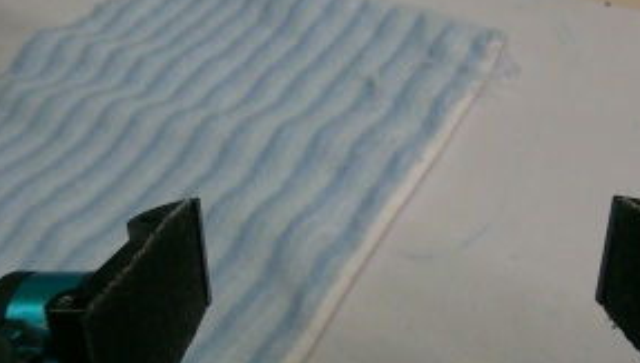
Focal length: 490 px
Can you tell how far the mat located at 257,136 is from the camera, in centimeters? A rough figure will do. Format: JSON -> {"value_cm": 24}
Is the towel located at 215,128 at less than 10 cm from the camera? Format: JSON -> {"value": false}
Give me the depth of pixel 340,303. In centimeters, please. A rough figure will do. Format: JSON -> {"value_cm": 18}
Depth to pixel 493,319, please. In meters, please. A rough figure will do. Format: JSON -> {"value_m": 0.16}
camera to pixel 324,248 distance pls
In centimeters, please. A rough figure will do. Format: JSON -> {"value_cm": 19}
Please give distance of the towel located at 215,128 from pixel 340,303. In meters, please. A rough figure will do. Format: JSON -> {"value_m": 0.12}
